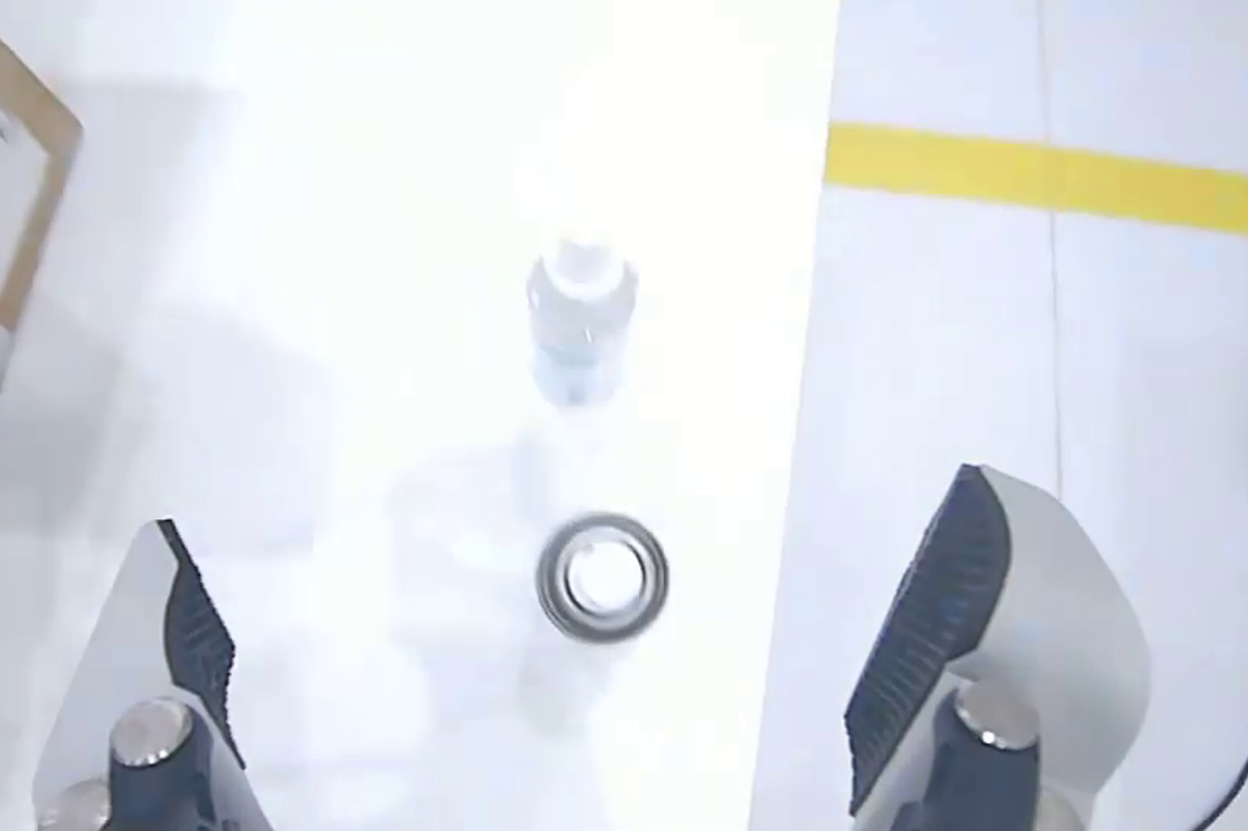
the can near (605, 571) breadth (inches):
2.3
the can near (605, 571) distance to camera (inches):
13.2
